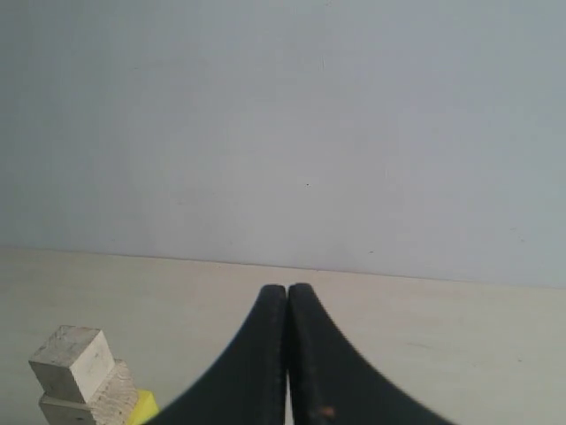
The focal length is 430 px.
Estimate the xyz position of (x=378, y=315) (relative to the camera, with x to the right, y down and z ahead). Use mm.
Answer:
(138, 174, 627)

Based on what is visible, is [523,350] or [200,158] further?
[200,158]

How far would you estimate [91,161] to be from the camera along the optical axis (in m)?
0.770

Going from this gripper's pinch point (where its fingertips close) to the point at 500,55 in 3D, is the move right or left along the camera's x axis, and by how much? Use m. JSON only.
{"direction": "right", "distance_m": 0.249}

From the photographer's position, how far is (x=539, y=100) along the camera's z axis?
51.6 centimetres

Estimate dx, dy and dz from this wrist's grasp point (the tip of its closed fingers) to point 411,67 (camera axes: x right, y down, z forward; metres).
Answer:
(0.158, -0.189, 0.419)

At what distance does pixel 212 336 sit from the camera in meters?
0.637

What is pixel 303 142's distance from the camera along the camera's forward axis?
631 mm

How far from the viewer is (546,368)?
0.517 m

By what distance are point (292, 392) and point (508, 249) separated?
0.611m

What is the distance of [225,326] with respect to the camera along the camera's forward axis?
65.0 cm

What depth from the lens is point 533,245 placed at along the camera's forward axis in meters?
0.605

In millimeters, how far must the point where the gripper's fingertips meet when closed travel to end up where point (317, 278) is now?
608

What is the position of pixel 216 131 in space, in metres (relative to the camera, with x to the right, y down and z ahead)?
(-0.100, -0.096, 0.665)

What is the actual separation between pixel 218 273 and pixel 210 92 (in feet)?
1.037

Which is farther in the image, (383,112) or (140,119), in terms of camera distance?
(140,119)

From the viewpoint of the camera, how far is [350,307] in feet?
2.127

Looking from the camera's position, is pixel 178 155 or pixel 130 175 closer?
pixel 178 155

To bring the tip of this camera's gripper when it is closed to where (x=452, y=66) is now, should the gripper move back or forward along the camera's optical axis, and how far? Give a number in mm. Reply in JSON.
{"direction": "forward", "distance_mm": 406}

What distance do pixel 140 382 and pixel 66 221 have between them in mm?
419

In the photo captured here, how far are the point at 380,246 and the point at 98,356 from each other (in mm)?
446

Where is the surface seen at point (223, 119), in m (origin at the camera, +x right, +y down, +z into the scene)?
(-0.088, -0.111, 0.652)

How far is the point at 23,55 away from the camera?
2.308 feet

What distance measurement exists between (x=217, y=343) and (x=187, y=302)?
112 millimetres

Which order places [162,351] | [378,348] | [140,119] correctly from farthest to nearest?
[140,119] > [162,351] > [378,348]

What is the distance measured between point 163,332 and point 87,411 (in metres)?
0.320

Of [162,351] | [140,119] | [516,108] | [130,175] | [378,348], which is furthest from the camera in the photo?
[130,175]
